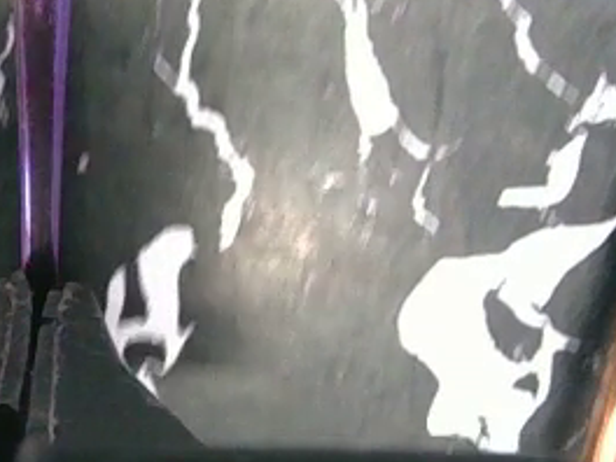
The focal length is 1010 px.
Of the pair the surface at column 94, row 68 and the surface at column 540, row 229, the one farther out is the surface at column 540, row 229.
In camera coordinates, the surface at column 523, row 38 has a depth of 14.9 centimeters.
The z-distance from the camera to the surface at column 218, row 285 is 15.4 centimeters.
